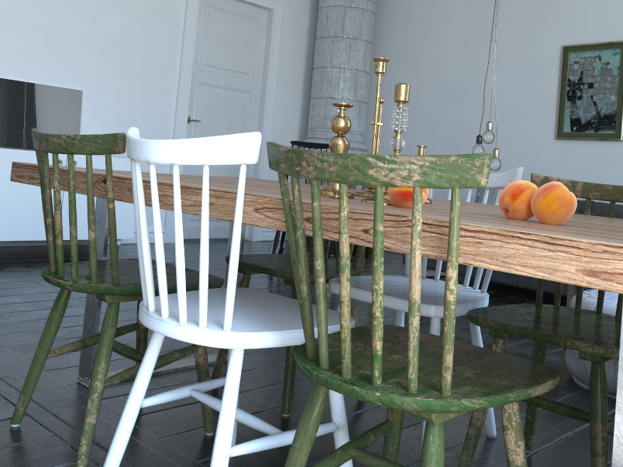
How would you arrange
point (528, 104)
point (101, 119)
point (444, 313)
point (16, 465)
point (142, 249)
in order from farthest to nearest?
point (528, 104), point (101, 119), point (16, 465), point (142, 249), point (444, 313)

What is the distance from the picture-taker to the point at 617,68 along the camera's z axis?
214 inches

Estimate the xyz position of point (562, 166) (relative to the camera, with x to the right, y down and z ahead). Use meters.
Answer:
(2.14, -0.57, 5.78)

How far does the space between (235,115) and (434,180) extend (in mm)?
5794

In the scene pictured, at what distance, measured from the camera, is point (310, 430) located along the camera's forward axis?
51.5 inches

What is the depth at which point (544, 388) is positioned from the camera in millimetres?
1236

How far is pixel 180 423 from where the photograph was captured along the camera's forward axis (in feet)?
6.92

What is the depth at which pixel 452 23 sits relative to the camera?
6488 millimetres

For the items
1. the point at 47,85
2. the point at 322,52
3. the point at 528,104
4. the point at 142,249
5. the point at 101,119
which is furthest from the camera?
the point at 322,52

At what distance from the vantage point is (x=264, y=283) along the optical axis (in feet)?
14.9

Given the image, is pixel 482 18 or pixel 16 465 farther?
pixel 482 18

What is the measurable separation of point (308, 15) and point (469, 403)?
6.50 m

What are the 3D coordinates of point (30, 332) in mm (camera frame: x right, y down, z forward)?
(-1164, 404, 2925)

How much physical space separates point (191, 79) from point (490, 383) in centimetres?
545

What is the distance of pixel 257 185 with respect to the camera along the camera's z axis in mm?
2179

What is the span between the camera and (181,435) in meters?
2.02

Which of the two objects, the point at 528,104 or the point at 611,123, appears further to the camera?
the point at 528,104

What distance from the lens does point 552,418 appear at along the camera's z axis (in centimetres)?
243

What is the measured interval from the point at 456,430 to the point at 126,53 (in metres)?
4.47

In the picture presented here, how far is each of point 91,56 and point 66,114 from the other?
1.70 feet

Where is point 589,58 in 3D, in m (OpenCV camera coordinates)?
(2.34, -1.47, 5.58)

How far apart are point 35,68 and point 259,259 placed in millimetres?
3537

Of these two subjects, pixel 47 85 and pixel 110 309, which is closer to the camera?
pixel 110 309
